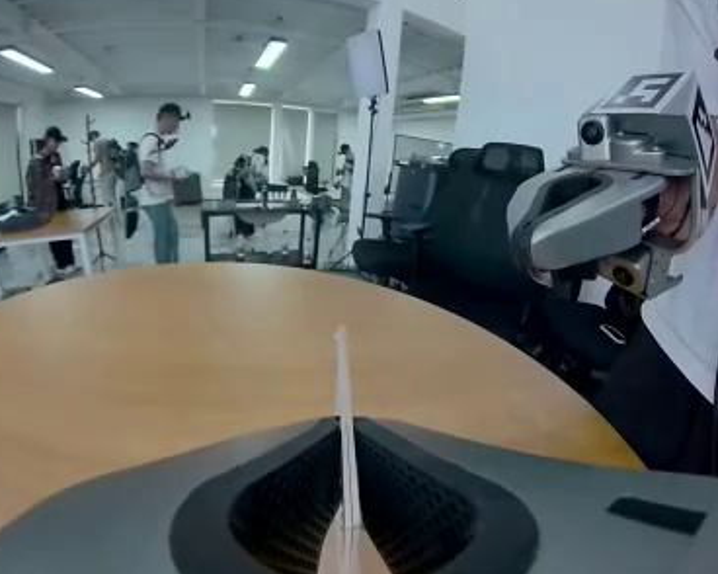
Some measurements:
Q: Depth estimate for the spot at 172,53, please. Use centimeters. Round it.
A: 277
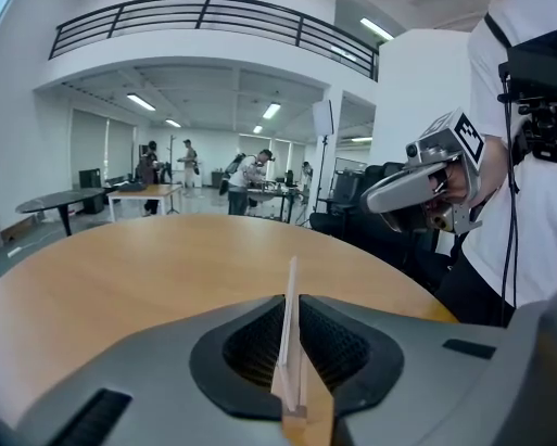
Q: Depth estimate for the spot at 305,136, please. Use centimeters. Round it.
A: 433
